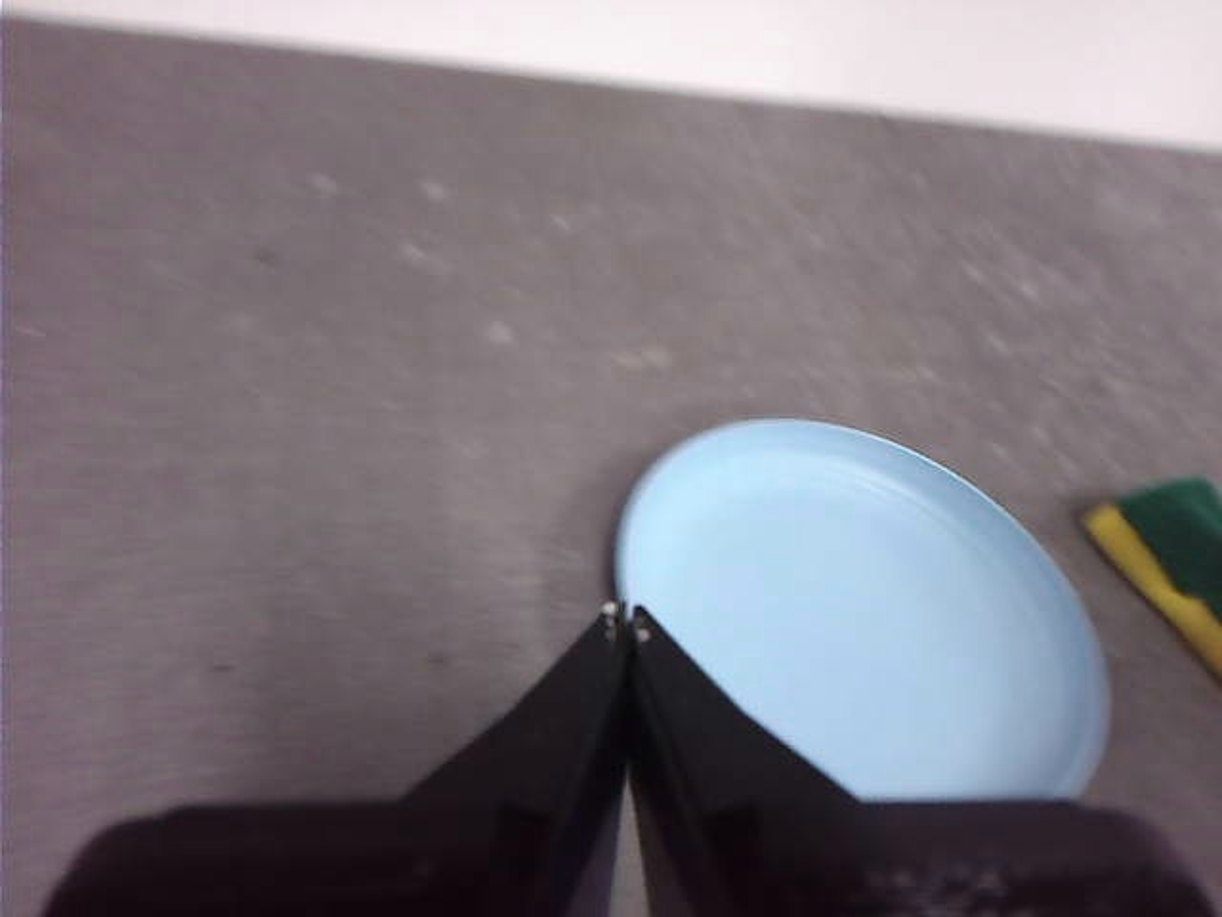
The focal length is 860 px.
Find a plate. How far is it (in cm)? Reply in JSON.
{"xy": [854, 593], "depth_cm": 38.0}
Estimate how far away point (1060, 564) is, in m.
0.429
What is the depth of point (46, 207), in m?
0.452
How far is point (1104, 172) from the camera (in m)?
0.812
